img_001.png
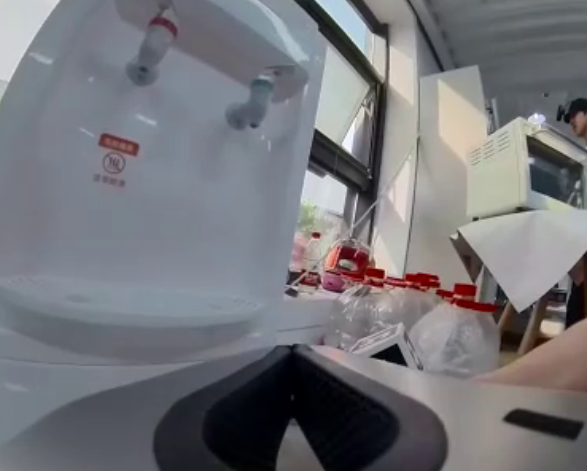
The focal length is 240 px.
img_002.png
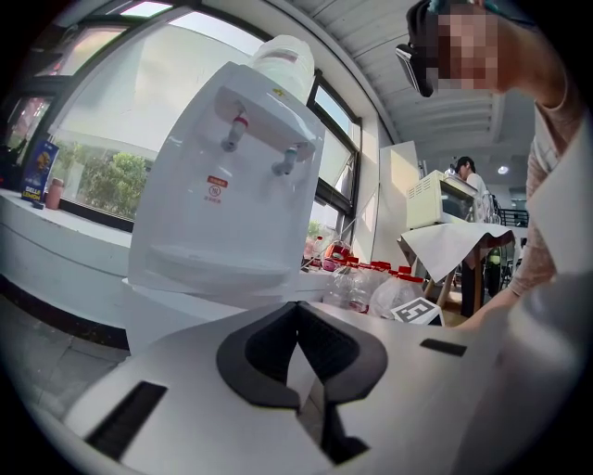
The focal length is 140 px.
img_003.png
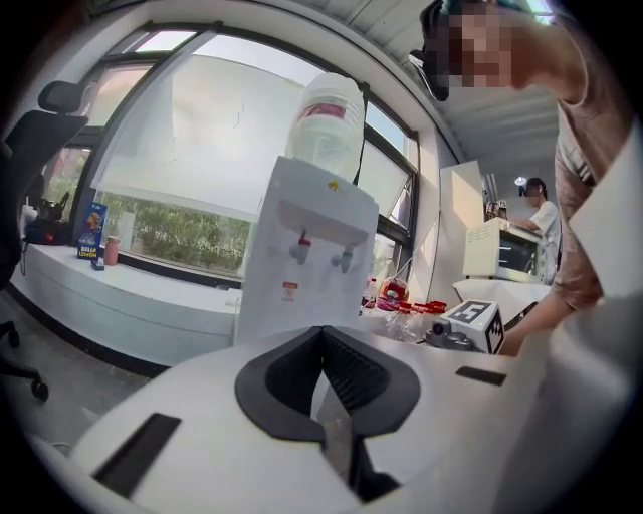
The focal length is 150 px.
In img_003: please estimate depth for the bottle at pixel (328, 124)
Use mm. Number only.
361

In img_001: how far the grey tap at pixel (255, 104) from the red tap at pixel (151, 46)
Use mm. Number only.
106

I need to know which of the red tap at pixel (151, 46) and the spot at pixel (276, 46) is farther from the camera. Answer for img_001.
spot at pixel (276, 46)

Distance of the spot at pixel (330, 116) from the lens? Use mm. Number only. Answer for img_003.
358

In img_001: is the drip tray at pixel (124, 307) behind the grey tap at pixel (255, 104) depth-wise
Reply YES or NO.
NO

